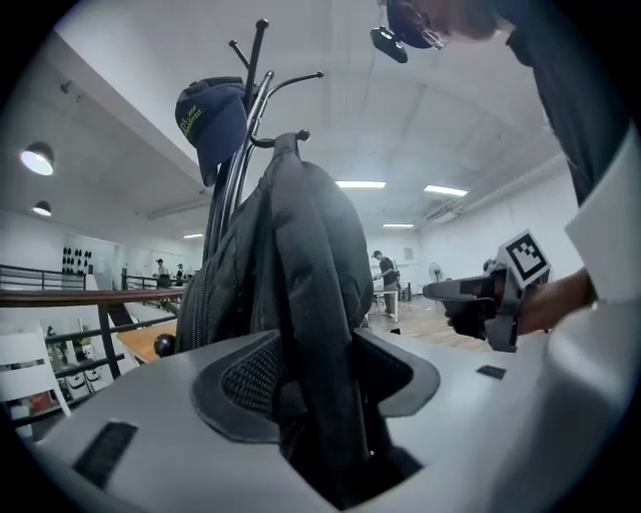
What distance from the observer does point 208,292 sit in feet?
0.375

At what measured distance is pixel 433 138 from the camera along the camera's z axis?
7.042 feet

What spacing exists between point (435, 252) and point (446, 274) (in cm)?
88.2

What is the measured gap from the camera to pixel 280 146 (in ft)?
0.626

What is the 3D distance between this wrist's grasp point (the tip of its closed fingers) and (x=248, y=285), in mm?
74

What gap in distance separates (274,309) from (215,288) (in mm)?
58

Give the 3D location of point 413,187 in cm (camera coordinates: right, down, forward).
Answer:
(281.2, -199.6, 378.4)

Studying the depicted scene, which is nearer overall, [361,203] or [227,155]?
[227,155]

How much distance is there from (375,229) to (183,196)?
6.544 meters

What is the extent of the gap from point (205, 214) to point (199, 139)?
18.058 ft

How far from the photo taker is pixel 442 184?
11.249 feet

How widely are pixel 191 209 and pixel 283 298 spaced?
18.407 feet

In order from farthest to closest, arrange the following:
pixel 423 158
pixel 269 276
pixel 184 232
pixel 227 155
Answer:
pixel 184 232 > pixel 423 158 > pixel 227 155 > pixel 269 276

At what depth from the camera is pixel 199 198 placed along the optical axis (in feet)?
11.839

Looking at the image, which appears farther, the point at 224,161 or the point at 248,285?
the point at 224,161

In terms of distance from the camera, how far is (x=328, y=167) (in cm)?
328.7

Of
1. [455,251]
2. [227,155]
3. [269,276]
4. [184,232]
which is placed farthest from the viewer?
[184,232]

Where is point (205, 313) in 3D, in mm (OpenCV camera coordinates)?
(-95, 49, 107)

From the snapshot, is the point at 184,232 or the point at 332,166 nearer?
the point at 332,166

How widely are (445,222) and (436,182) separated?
1.670 metres

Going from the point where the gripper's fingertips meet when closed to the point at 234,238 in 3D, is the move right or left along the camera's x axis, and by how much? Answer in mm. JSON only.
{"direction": "left", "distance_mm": 87}

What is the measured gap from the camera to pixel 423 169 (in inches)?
119.65

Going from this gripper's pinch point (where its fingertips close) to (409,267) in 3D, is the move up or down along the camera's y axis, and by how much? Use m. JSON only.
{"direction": "down", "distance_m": 0.370}

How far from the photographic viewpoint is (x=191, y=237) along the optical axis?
4847 millimetres

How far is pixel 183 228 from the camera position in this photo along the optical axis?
4684mm

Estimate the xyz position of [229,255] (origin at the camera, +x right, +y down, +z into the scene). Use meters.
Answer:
(-0.080, 0.000, 0.129)

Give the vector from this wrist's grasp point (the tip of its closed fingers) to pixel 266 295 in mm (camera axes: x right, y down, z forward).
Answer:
(-47, -23, 3)
